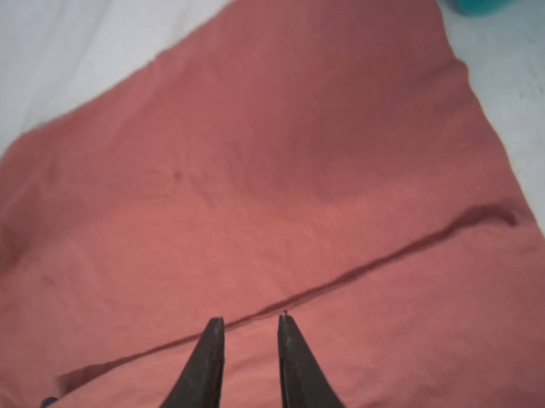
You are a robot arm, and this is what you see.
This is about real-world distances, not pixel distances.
Length of the straight line joining pixel column 307, row 139 and pixel column 379, row 268? A rough figure will do. Use a full sentence.
The distance separating pixel column 307, row 139 and pixel column 379, row 268 is roughly 4 inches.
If I'm looking through this camera, how far away is pixel column 307, row 139? A rough figure will do. Use a full sentence.
Pixel column 307, row 139 sits 7 inches from the camera.
Work out how far pixel column 458, row 307 is from the camera's viewpoint. A rough figure will do. Use a full sentence.
Pixel column 458, row 307 sits 7 inches from the camera.
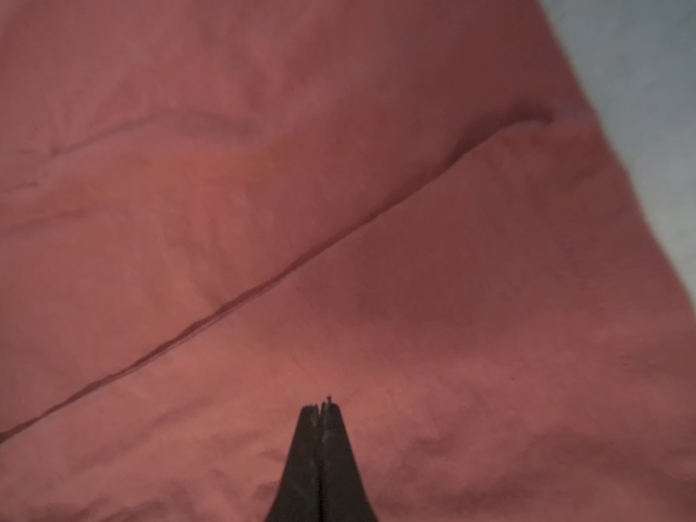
Length of the straight line joining pixel column 477, row 262 and pixel column 90, row 353? A rough figure will do. Use a full sentence.
The distance separating pixel column 477, row 262 and pixel column 90, row 353 is roughly 8 inches.
If I'm looking through this camera, how far away is pixel column 90, row 353? A rough figure will do. Use a full sentence.
Pixel column 90, row 353 sits 6 inches from the camera.
Work out how far pixel column 634, row 408 is from the camera's viewpoint. A rough figure will do. Use a full sentence.
Pixel column 634, row 408 sits 5 inches from the camera.
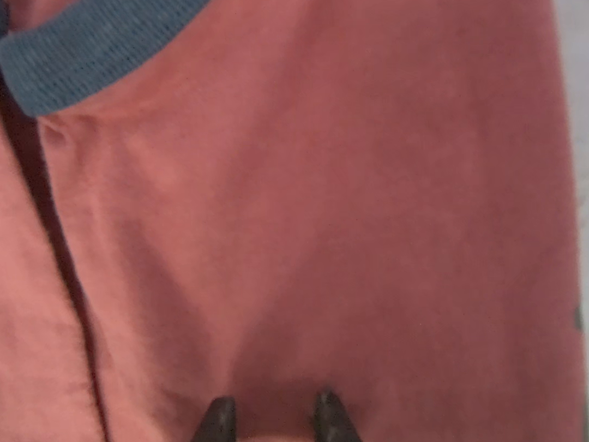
Length of the straight line joining pixel column 370, row 64 and pixel column 481, row 87? A rough figure will do. Use a full sentence.
The distance separating pixel column 370, row 64 and pixel column 481, row 87 is roughly 1 inch.
If I'm looking through this camera, how far away is pixel column 178, row 236? A rough figure will do. Use a full sentence.
Pixel column 178, row 236 sits 4 inches from the camera.
Work out how far pixel column 173, row 395 is from the camera's viewpoint. A rough figure will do. Use a full sentence.
Pixel column 173, row 395 sits 4 inches from the camera.
